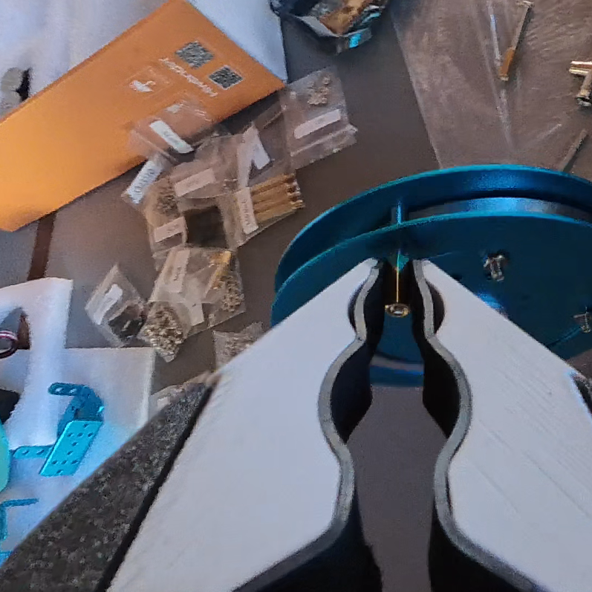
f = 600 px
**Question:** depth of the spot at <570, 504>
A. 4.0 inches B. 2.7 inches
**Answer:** B.

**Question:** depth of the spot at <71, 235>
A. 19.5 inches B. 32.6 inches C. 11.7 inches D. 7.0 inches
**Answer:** A.

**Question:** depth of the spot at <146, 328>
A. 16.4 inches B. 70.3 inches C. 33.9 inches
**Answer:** A.

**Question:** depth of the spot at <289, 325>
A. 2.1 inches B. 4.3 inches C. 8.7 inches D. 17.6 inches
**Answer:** B.

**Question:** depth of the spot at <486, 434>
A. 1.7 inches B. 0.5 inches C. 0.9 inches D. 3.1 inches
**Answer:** D.

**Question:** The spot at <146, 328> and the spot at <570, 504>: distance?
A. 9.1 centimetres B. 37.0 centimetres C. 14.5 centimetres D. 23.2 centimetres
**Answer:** B.

